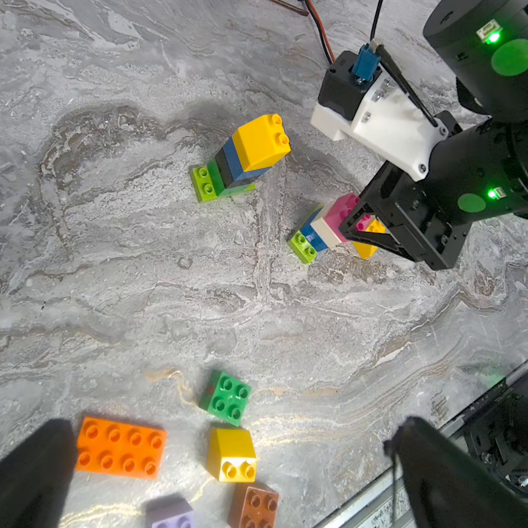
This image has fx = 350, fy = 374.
1. To widen the gap between the orange brick at 122,449 and the yellow brick at 230,451 by nudging only the yellow brick at 230,451, which side of the yellow brick at 230,451 do you touch, right or left, in the camera's view?
(A) left (B) right
(A)
2. Which side of the orange brick at 122,449 is the yellow brick at 230,451 on, right or left?
(A) right (B) left
(A)
3. If I draw an arrow from the lilac brick at 178,522 to the gripper, does it point right or left?
(A) right (B) left
(A)
4. Is the lilac brick at 178,522 neither right of the centre nor in the exact middle of the photo?
(A) no (B) yes
(B)
